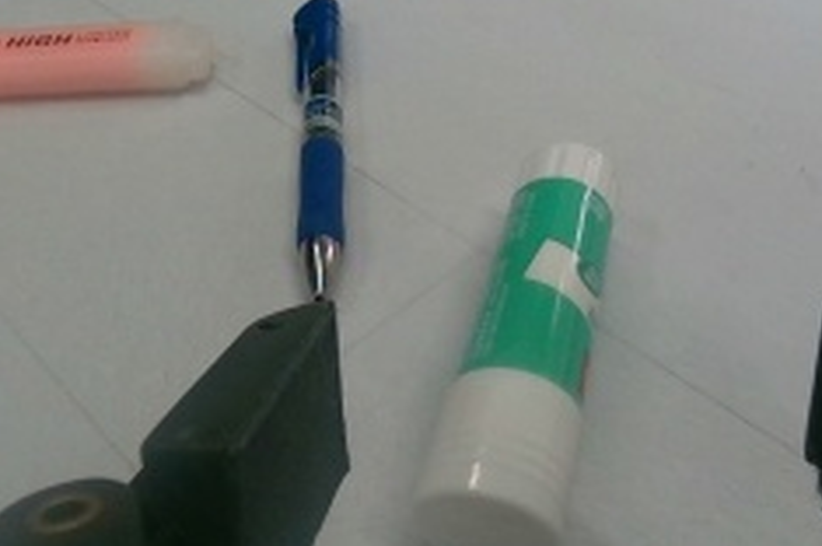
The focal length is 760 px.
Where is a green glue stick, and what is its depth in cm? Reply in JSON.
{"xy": [498, 470], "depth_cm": 12.2}
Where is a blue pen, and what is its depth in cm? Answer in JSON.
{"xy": [316, 19], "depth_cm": 24.9}
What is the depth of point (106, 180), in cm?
20.7
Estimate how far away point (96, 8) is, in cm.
27.2
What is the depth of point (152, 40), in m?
0.23
